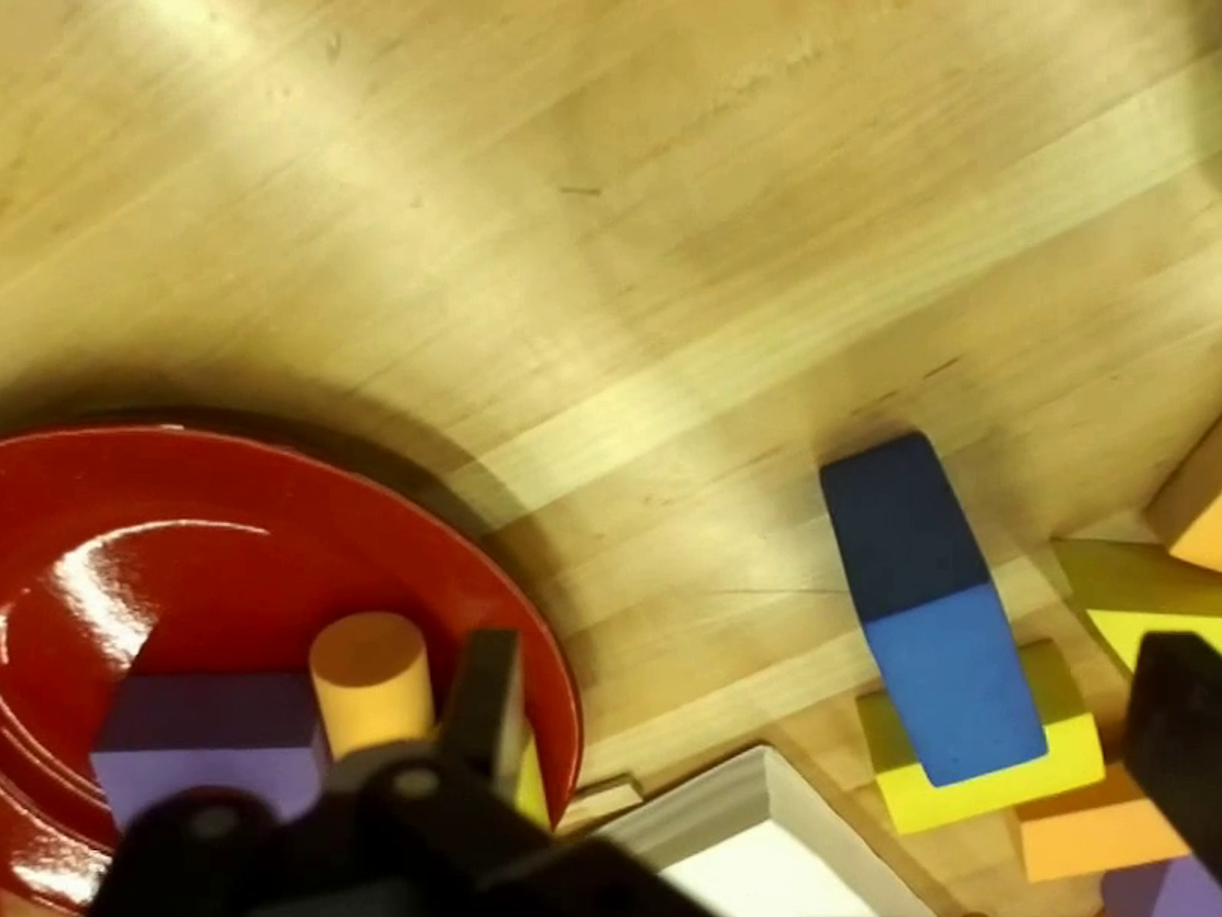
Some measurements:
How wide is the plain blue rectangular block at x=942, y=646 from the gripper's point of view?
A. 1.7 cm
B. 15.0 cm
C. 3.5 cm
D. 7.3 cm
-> C
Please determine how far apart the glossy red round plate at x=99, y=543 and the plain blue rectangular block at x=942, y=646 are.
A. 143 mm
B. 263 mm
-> B
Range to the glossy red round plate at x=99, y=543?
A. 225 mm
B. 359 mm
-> B
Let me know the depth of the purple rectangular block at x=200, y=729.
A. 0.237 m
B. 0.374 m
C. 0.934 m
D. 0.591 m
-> B
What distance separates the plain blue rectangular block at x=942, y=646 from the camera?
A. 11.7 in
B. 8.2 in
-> A
